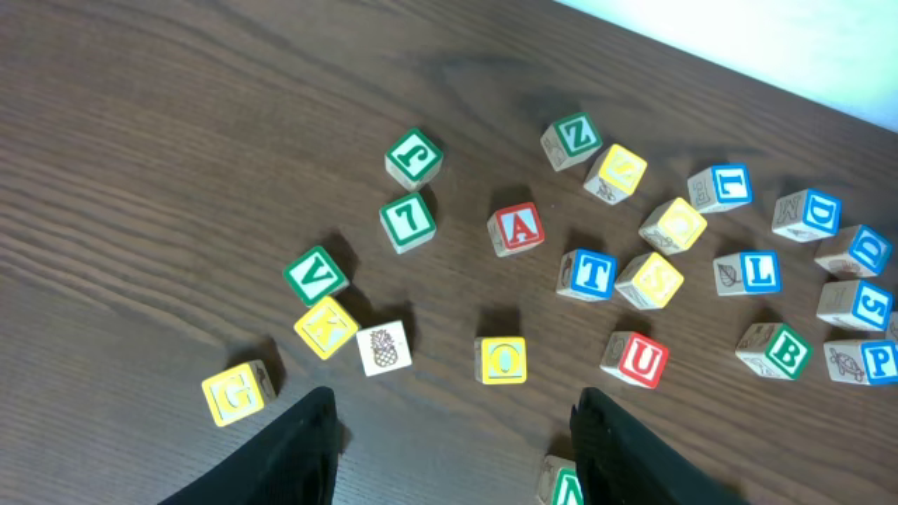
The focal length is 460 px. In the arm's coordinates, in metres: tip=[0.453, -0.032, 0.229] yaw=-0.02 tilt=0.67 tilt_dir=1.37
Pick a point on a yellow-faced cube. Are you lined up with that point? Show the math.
Yellow-faced cube: at (326, 328)
Where the gripper would land if lowered vertically: (404, 366)
Error right in the image ≈ -0.050 m
Error up in the image ≈ 0.023 m
Image right, in the arm's axes = (cos(yaw), sin(yaw)) = (cos(-0.02), sin(-0.02)) = (1.000, -0.020)
Image up, in the arm's axes = (-sin(yaw), cos(yaw)) = (0.020, 1.000)
Move = error right · image right + error up · image up = -0.050 · (1.000, -0.020) + 0.023 · (0.020, 1.000) = (-0.050, 0.024) m
Goal = tip + move = (0.453, -0.032) + (-0.050, 0.024) = (0.403, -0.008) m
Distance to move = √((-0.050)² + 0.024²) = 0.055 m
Lined up (within 0.02 m)? 0.055 ≥ 0.02, so no
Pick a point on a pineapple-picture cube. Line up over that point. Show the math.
Pineapple-picture cube: at (385, 351)
Where the gripper would land if lowered vertically: (404, 366)
Error right in the image ≈ -0.013 m
Error up in the image ≈ 0.010 m
Image right, in the arm's axes = (cos(yaw), sin(yaw)) = (cos(-0.02), sin(-0.02)) = (1.000, -0.020)
Image up, in the arm's axes = (-sin(yaw), cos(yaw)) = (0.020, 1.000)
Move = error right · image right + error up · image up = -0.013 · (1.000, -0.020) + 0.010 · (0.020, 1.000) = (-0.013, 0.010) m
Goal = tip + move = (0.453, -0.032) + (-0.013, 0.010) = (0.440, -0.022) m
Distance to move = √((-0.013)² + 0.010²) = 0.016 m
Already lined up (within 0.02 m)? 0.016 < 0.02, so yes
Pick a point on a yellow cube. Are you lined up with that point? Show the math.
Yellow cube: at (619, 167)
Where the gripper would land if lowered vertically: (404, 366)
Error right in the image ≈ 0.152 m
Error up in the image ≈ 0.143 m
Image right, in the arm's axes = (cos(yaw), sin(yaw)) = (cos(-0.02), sin(-0.02)) = (1.000, -0.020)
Image up, in the arm's axes = (-sin(yaw), cos(yaw)) = (0.020, 1.000)
Move = error right · image right + error up · image up = 0.152 · (1.000, -0.020) + 0.143 · (0.020, 1.000) = (0.155, 0.140) m
Goal = tip + move = (0.453, -0.032) + (0.155, 0.140) = (0.608, 0.108) m
Distance to move = √(0.155² + 0.140²) = 0.209 m
Lined up (within 0.02 m)? 0.209 ≥ 0.02, so no
